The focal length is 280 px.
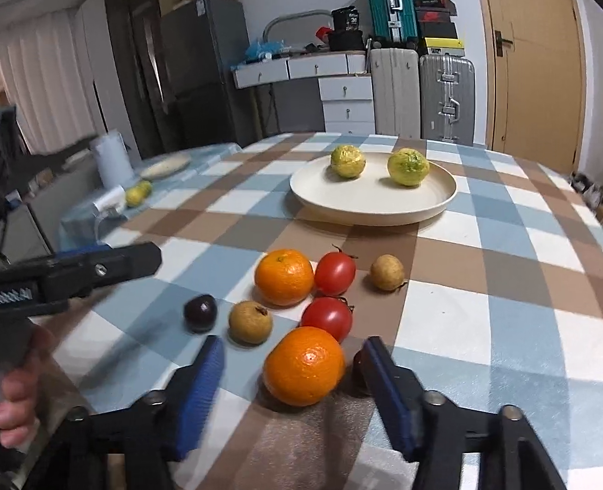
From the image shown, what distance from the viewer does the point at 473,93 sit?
1293 mm

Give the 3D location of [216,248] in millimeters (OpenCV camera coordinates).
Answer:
(-86, 3, 277)

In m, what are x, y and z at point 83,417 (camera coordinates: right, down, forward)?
(-0.067, 0.051, 0.055)

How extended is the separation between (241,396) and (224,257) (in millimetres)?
147

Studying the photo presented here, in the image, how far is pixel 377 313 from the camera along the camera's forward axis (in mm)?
185

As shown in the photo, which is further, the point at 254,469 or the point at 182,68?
the point at 182,68

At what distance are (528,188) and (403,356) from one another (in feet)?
1.252

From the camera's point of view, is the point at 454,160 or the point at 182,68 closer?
the point at 454,160

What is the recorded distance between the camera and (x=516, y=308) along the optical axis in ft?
0.541

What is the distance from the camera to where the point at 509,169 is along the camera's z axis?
399mm

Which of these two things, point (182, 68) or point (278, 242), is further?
point (182, 68)

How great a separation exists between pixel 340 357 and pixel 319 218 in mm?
191

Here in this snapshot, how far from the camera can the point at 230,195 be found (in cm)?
38.9

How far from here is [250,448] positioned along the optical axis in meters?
0.116

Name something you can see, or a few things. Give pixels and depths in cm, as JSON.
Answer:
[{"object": "cream plate", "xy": [372, 215], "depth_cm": 24.1}]

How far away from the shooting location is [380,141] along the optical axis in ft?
1.802

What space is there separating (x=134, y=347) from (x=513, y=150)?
258.7 centimetres

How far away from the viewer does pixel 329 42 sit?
156.4cm
